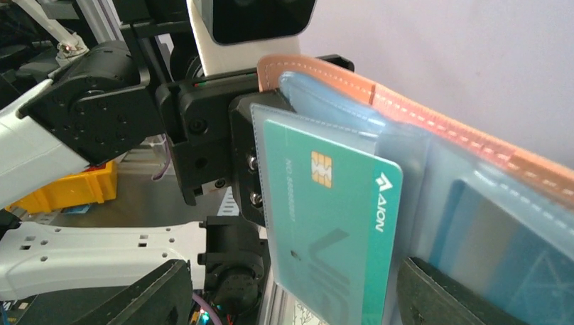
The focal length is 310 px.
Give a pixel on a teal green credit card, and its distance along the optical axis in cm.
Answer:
(329, 220), 9.8 cm

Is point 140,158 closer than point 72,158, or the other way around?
point 72,158

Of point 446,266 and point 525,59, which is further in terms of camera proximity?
point 525,59

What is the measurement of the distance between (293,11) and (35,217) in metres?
0.723

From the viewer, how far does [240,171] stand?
137 mm

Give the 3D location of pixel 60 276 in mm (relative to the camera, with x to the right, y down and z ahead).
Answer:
(-227, 114, 304)

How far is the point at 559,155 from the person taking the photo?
54.7 cm

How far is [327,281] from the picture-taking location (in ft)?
0.370

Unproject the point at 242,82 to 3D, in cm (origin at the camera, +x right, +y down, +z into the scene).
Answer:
(-1.9, -3.3, 12.9)

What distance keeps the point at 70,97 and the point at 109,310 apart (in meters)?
0.176

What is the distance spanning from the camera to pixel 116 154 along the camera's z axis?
21.8 centimetres

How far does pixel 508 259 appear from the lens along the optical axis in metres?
0.065

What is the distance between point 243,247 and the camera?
1.139 feet

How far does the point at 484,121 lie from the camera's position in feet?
1.730

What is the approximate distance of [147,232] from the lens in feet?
1.110

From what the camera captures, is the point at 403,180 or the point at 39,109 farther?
the point at 39,109

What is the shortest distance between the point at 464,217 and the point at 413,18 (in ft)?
1.493

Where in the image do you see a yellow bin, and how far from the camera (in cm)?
(67, 188), 57.6 cm

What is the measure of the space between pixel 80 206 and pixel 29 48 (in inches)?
116.24
